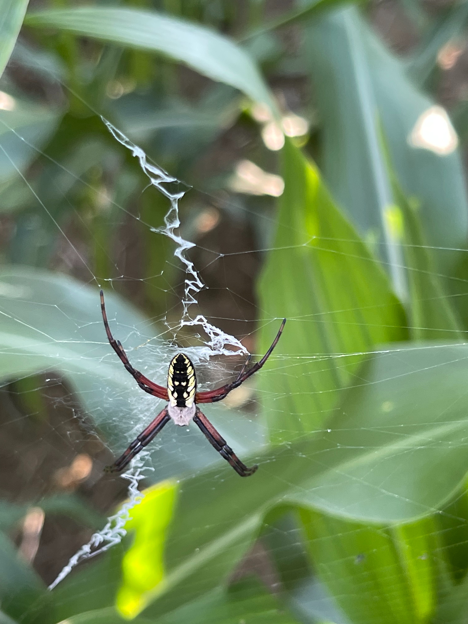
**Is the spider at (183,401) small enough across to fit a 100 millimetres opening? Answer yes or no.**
Yes.

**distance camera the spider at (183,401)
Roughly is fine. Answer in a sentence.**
From the lens, the spider at (183,401) is about 0.16 metres away.

